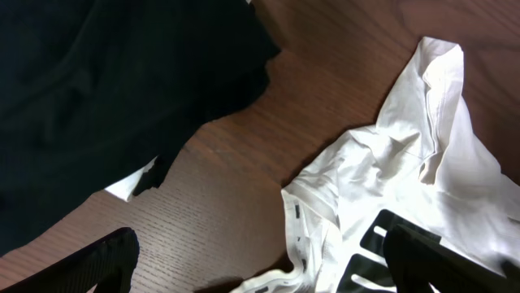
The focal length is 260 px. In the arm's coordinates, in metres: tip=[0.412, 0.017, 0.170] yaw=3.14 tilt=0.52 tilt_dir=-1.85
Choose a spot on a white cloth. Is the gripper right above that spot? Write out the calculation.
White cloth: pixel (410, 166)
Going straight down, the gripper lands at: (234, 186)
Gap right in the picture: about 0.195 m
Gap up in the picture: about 0.021 m
Picture right, in the arm's axes = (cos(yaw), sin(yaw)) = (cos(3.14), sin(3.14)) = (-1.000, 0.002)
Picture up, in the arm's axes = (-sin(yaw), cos(yaw)) = (-0.002, -1.000)
Move = gap right * picture right + gap up * picture up = 0.195 * (-1.000, 0.002) + 0.021 * (-0.002, -1.000) = (-0.195, -0.021) m
New position = tip + move = (0.412, 0.017) + (-0.195, -0.021) = (0.217, -0.004) m
Length of the move = sqrt((-0.195)^2 + (-0.021)^2) = 0.196 m
Lined up (within 0.02 m)? 0.196 >= 0.02, so no
